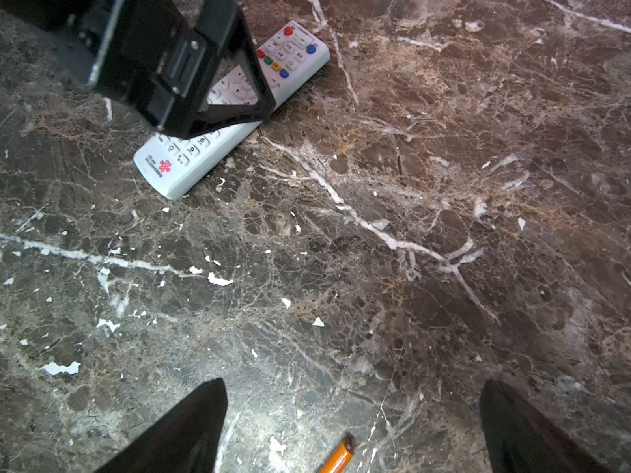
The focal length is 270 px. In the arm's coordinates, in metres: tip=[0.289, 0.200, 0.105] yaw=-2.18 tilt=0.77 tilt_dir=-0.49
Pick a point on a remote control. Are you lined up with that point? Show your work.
Remote control: at (174, 161)
Spot straight below the gripper: (363, 365)
Gap right in the picture ≈ -0.149 m
Gap up in the picture ≈ 0.145 m
Picture right, in the arm's axes = (cos(yaw), sin(yaw)) = (cos(-2.18), sin(-2.18)) = (-0.572, -0.820)
Picture up, in the arm's axes = (-sin(yaw), cos(yaw)) = (0.820, -0.572)
Move = gap right × picture right + gap up × picture up = -0.149 × (-0.572, -0.820) + 0.145 × (0.820, -0.572) = (0.204, 0.039) m
Goal = tip + move = (0.289, 0.200) + (0.204, 0.039) = (0.493, 0.239) m
Distance to move = √(0.204² + 0.039²) = 0.208 m
Lined up (within 0.02 m)? 0.208 ≥ 0.02, so no
